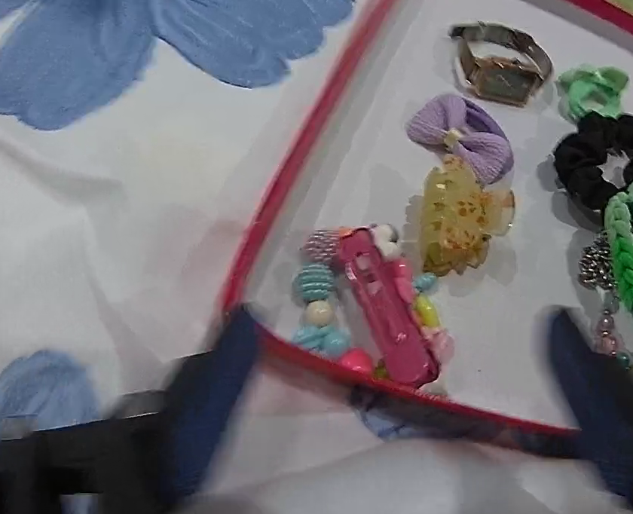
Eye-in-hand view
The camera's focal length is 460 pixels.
Input: Which one's further back, the spot at (604, 449) or the spot at (120, 194)?
Output: spot at (120, 194)
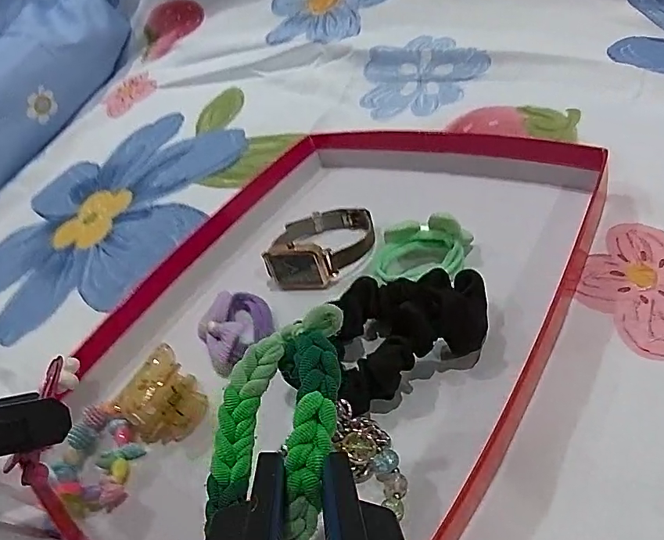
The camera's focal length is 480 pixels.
Input: Which one's further back, the spot at (440, 433) or the spot at (581, 131)?
Output: spot at (581, 131)
